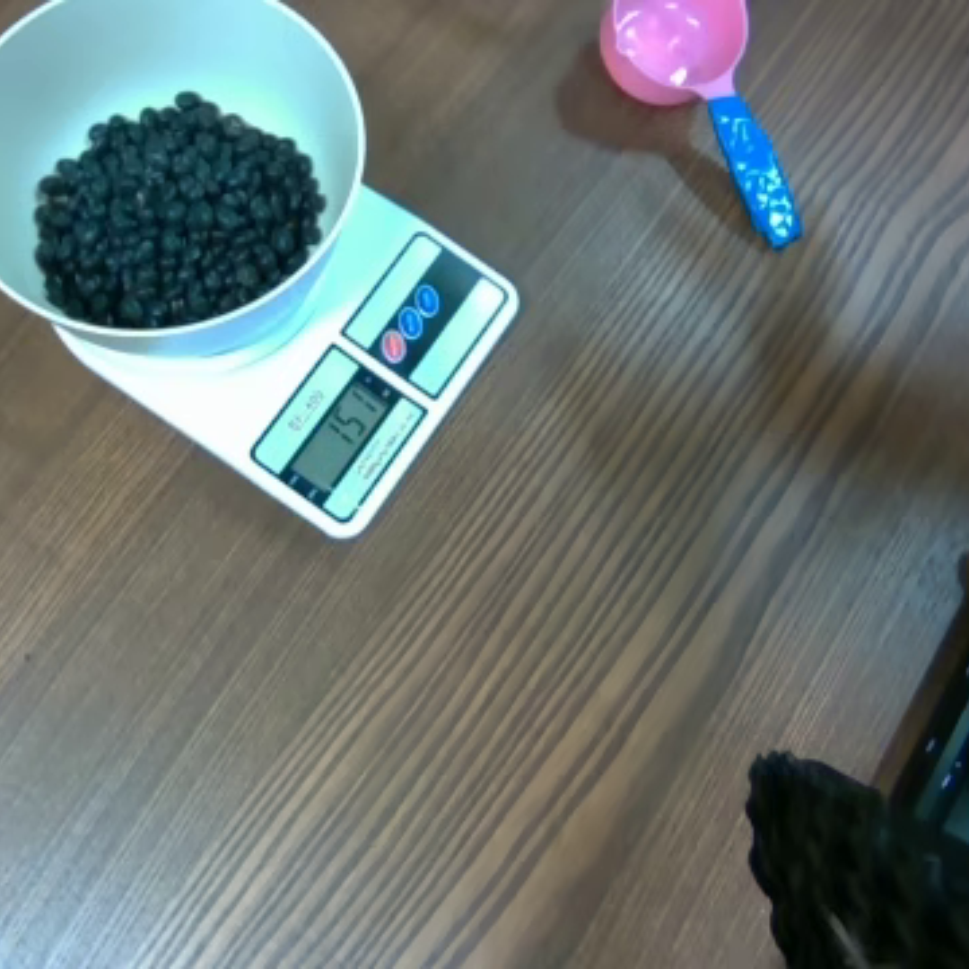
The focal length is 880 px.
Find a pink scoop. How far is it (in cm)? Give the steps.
Position in the image: (671, 39)
Endpoints: (604, 52), (744, 52)
Apparent size = 744 - 604 = 140 px
Actual size ≈ 7.2 cm
Distance = focal length * actual size / apparent size = 880 * 7.2 / 140 = 45.3 cm
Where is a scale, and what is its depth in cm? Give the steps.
Position in the image: (318, 407)
Endpoints: (204, 445), (378, 196)
Apparent size = sqrt((378 - 204)^2 + (445 - 196)^2) = 304 px
Actual size ≈ 15.0 cm
Distance = focal length * actual size / apparent size = 880 * 15.0 / 304 = 43.4 cm
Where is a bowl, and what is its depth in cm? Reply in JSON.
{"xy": [98, 57], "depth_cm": 38.8}
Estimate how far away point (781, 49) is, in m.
0.48
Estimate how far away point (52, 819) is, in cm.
37.9
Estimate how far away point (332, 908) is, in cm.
37.3
